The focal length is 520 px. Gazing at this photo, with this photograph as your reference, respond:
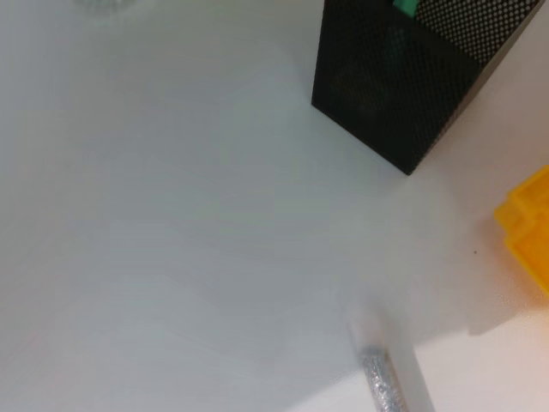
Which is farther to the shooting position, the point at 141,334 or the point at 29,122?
the point at 29,122

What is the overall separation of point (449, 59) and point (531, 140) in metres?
0.129

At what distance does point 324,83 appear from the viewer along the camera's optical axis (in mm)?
271

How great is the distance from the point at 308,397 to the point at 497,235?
0.427 feet

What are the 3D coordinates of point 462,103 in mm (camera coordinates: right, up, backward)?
(79, 45, -226)

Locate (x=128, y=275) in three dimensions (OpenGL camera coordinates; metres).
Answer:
(-0.078, -0.035, -0.269)

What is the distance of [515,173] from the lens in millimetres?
290

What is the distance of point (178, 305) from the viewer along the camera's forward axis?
26.5 cm

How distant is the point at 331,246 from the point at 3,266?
0.558 feet

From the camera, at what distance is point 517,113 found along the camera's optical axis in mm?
301

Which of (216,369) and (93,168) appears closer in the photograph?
(216,369)

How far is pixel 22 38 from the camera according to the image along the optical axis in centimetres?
31.1

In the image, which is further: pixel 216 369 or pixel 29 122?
pixel 29 122

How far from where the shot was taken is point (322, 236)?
0.910 ft

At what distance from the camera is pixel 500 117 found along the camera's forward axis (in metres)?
0.300

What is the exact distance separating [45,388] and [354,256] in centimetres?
16.6

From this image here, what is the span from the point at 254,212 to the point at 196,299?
2.15 inches

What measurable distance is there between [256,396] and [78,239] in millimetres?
123

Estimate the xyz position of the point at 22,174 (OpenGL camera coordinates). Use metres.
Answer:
(-0.140, 0.018, -0.285)

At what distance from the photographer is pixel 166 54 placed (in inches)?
12.19

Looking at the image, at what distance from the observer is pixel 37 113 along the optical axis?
0.296 m
